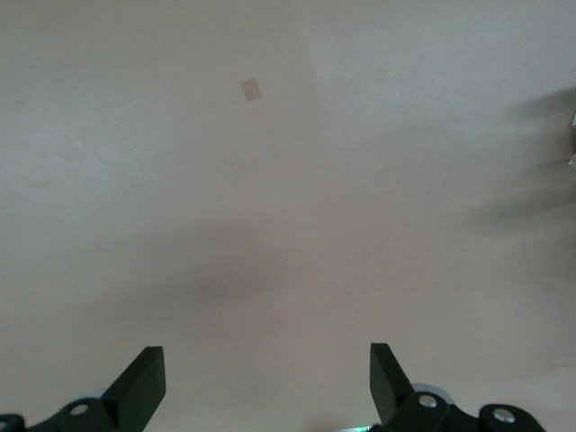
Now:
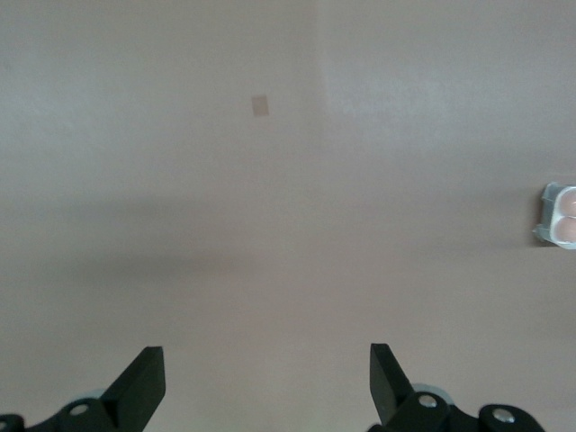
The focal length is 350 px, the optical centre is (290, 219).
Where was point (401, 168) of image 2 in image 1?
[407, 124]
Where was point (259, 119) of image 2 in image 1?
[252, 102]
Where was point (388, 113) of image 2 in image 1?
[382, 69]
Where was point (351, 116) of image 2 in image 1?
[344, 80]
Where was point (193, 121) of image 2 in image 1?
[190, 117]
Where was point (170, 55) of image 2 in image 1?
[157, 58]
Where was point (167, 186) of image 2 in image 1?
[178, 186]
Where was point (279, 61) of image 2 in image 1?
[261, 41]
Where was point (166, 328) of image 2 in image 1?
[202, 323]
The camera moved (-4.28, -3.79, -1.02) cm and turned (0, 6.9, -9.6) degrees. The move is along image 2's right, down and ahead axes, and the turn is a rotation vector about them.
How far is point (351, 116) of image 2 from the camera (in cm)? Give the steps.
Match in image 1: (344, 80)
Lens distortion: small
With the camera's turn undone = (344, 80) rotated by (0, -6.9, 9.6) degrees = (324, 89)
Shift in x = 324 - 351 = -27 px
Pixels from centre = 324 - 290 = 34 px
Depth = (focal length * move right - pixels from centre * move ahead) / shift = (350 * (-4.28) - 34 * (-1.02)) / (-27) = (-1498 - (-34.68)) / (-27) = -1463.32 / (-27) = 54.2 cm
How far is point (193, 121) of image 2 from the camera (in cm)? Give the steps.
Match in image 1: (190, 117)
Lens distortion: small
With the camera's turn undone = (190, 117) rotated by (0, -6.9, 9.6) degrees = (162, 93)
Shift in x = 162 - 193 = -31 px
Pixels from centre = 162 - 290 = -128 px
Depth = (focal length * move right - pixels from centre * move ahead) / shift = (350 * (-4.28) - (-128) * (-1.02)) / (-31) = (-1498 - 130.56) / (-31) = -1628.56 / (-31) = 52.5 cm
